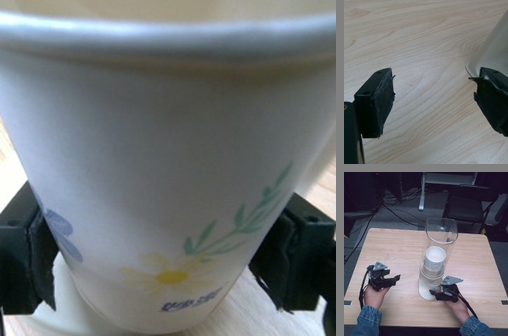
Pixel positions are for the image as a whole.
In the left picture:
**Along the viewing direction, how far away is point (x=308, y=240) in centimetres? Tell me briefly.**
Somewhere near 7.6 cm.

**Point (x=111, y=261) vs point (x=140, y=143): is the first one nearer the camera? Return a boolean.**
False

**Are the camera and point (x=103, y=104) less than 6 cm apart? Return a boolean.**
True

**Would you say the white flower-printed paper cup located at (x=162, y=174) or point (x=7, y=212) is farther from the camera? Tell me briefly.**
Point (x=7, y=212), I'd say.

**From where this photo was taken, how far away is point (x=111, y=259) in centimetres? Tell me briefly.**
Roughly 6.1 cm.

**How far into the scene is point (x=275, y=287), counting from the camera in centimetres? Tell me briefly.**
Its depth is about 8.4 cm.

